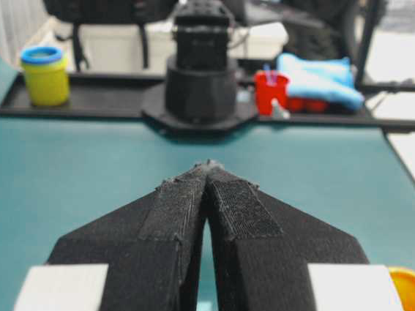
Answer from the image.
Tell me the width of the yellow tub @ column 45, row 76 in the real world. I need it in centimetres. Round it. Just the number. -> 8
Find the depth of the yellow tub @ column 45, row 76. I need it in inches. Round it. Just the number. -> 35
